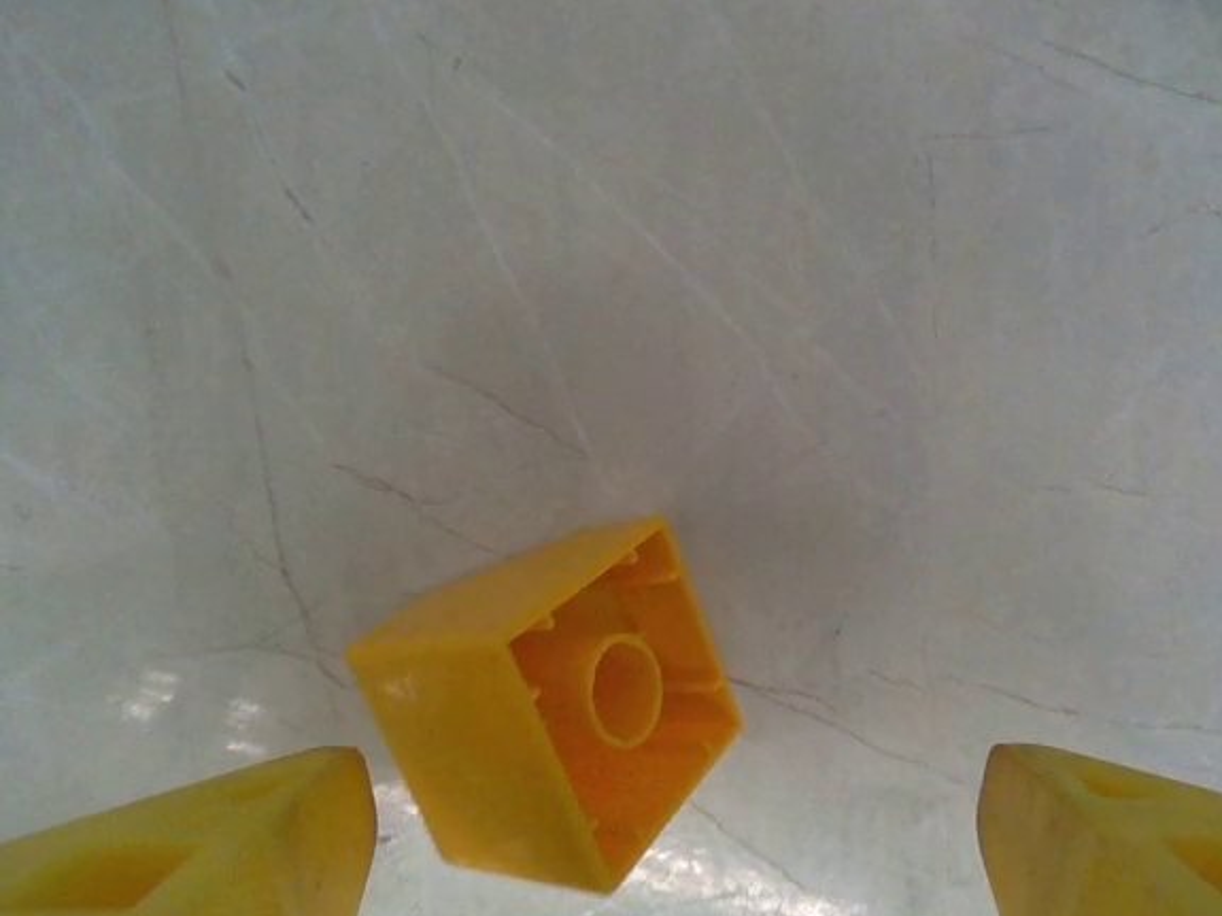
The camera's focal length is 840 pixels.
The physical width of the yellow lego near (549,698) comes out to 4.0 cm.
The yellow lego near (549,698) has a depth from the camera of 9.5 cm.
